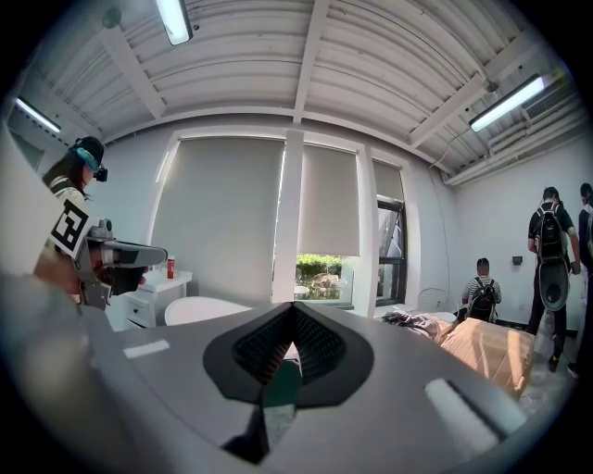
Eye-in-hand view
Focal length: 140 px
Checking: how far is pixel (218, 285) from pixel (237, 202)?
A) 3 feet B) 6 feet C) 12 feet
A)
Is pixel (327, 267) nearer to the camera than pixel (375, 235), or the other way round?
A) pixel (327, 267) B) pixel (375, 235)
B)
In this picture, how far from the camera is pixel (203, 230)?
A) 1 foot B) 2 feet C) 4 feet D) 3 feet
C)
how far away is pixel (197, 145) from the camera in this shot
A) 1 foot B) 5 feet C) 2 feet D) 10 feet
B)
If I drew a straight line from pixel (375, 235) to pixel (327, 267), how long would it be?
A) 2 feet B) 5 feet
A)
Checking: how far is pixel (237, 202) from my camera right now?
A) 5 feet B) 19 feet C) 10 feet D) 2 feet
A)
